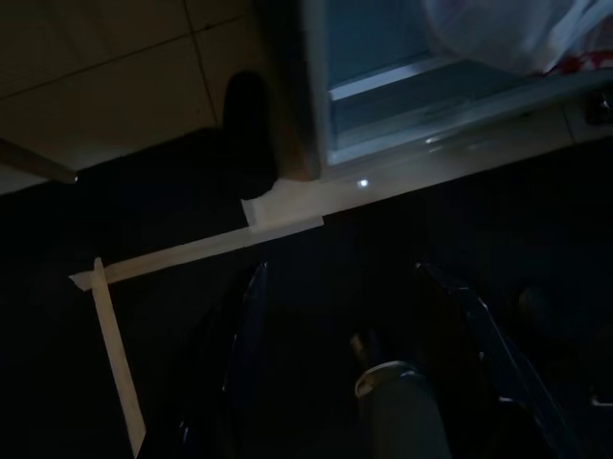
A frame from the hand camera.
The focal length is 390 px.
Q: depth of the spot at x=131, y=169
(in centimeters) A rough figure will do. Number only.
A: 70
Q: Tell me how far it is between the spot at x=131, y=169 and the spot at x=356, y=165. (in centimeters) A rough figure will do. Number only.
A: 41
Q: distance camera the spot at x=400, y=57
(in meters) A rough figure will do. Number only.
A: 0.38
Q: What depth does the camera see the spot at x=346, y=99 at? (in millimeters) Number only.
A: 389
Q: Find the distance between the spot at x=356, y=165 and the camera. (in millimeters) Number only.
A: 678
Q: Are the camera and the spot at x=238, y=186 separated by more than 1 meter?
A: no
